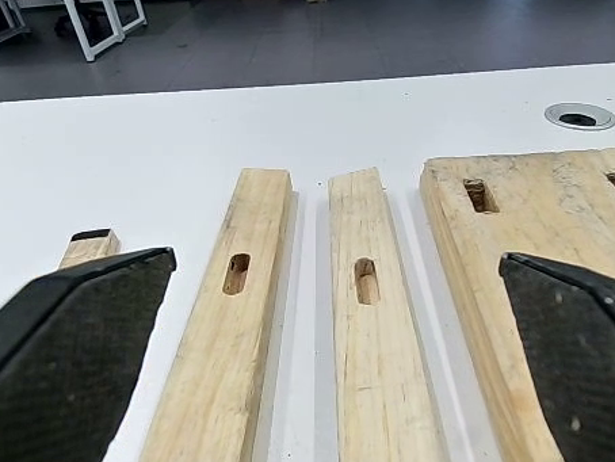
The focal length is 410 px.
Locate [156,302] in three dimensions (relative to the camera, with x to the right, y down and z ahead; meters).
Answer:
(-0.032, 0.015, 0.091)

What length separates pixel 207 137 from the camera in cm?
38.9

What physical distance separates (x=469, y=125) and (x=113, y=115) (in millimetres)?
355

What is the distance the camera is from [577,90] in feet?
1.302

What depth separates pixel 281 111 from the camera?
16.51 inches

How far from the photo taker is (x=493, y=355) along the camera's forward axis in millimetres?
152

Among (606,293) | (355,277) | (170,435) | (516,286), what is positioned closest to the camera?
(606,293)

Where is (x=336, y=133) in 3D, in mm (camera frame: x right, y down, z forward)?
(27, -88, 371)

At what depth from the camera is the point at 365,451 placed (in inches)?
5.15

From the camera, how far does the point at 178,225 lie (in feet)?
0.937

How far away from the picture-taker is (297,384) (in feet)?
0.593

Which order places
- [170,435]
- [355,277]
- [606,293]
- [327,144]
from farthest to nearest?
[327,144]
[355,277]
[170,435]
[606,293]

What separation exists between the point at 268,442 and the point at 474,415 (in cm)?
8.2

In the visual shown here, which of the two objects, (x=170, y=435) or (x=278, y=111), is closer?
(x=170, y=435)

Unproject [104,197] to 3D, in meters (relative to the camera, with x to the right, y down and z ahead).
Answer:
(-0.150, -0.025, 0.325)

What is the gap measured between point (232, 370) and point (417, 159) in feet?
0.751

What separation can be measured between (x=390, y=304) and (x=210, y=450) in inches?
3.51

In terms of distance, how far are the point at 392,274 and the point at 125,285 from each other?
0.444ft

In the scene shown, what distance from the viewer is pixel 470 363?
0.174 m

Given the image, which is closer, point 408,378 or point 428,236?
point 408,378

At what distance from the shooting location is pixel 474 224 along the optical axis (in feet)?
0.693

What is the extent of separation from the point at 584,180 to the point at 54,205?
0.362 m

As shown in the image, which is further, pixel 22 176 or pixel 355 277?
pixel 22 176
